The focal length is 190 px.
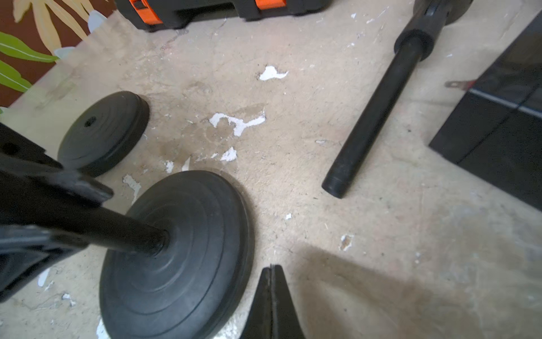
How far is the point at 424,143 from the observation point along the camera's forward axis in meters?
0.126

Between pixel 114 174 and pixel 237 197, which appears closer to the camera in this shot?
pixel 237 197

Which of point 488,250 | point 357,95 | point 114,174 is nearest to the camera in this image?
point 488,250

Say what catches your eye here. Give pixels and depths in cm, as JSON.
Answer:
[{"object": "loose pole", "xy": [375, 111], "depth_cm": 12.2}, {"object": "short upright pole", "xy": [117, 227], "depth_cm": 9.2}]

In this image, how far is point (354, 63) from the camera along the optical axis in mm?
178

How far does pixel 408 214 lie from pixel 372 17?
198 mm

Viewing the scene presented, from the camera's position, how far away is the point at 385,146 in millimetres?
132

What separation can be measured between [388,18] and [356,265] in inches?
8.81

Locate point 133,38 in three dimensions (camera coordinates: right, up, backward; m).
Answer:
(-0.264, 0.236, -0.369)

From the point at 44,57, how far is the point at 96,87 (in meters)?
0.314

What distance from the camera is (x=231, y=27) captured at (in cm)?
27.7

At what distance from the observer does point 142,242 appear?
10.7cm

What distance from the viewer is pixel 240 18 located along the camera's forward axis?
281 millimetres

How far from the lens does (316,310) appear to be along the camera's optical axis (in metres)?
0.103

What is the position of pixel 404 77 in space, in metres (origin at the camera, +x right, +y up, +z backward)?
(0.088, 0.056, -0.124)

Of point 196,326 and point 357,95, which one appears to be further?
point 357,95

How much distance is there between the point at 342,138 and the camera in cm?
14.6
